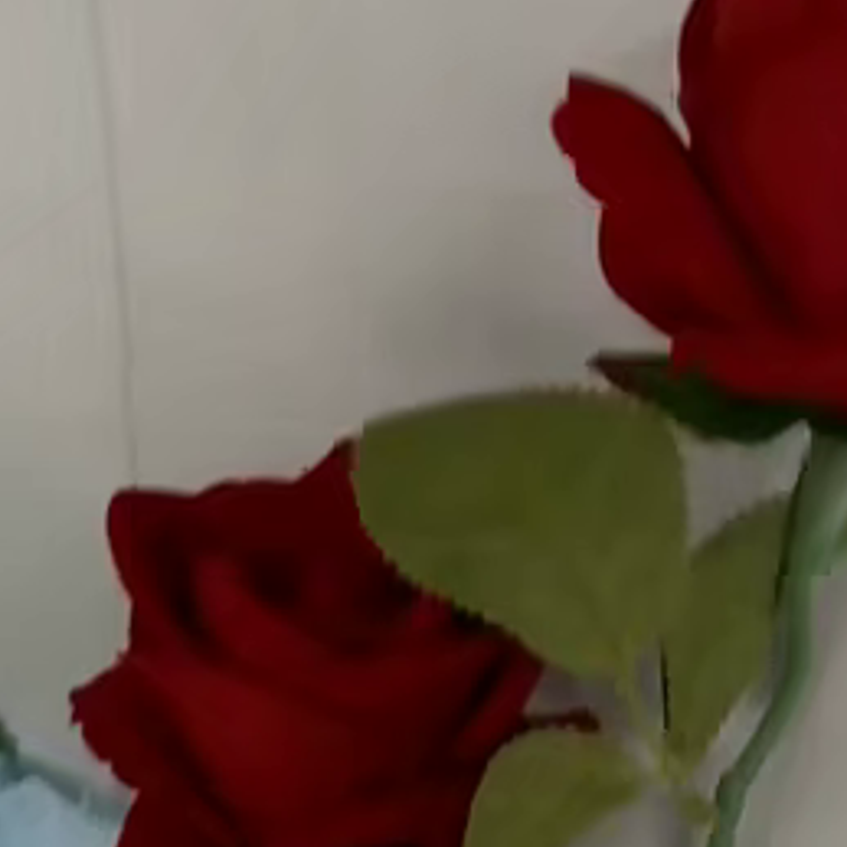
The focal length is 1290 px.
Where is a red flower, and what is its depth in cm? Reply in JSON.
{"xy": [269, 701], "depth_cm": 19.3}
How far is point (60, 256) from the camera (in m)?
0.260
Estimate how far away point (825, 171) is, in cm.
14.2
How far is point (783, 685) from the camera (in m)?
0.229
